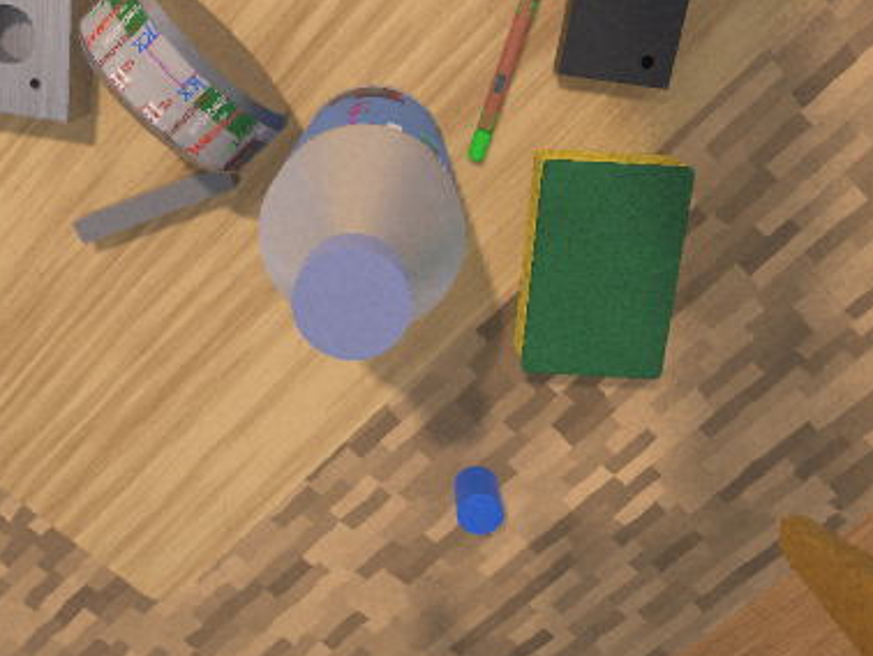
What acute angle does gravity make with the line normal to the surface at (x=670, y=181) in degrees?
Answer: 2
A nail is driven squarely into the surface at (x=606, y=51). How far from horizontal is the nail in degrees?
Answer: 90
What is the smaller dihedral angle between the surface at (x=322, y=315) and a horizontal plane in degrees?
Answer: 0
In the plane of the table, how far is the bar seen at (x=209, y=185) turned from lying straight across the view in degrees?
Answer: 19
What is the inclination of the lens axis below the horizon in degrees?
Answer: 67
